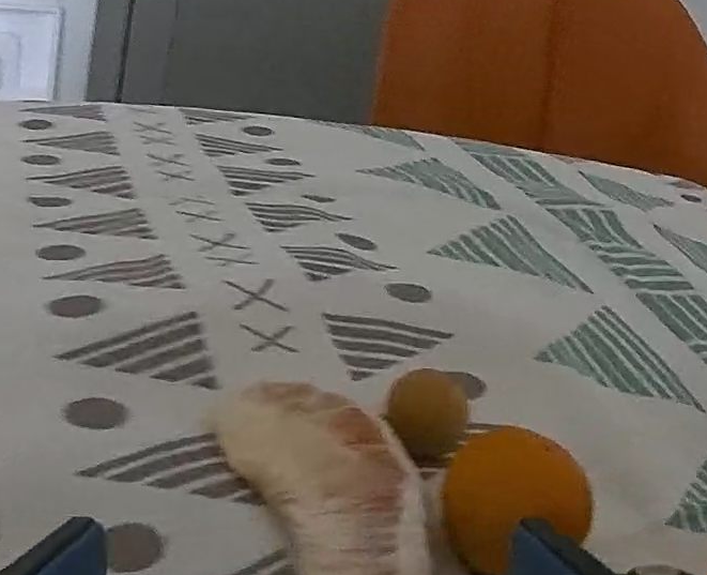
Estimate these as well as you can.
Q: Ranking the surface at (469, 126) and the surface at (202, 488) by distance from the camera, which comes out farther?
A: The surface at (469, 126), it's more distant.
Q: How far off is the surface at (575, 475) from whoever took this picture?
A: That's 20.1 centimetres.
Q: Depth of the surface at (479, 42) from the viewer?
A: Its depth is about 76.0 centimetres.
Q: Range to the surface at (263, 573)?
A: The depth is 18.6 centimetres.
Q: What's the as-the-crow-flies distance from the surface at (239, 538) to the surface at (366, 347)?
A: They're about 10.3 centimetres apart.
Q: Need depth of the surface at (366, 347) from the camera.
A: Somewhere near 28.2 centimetres.
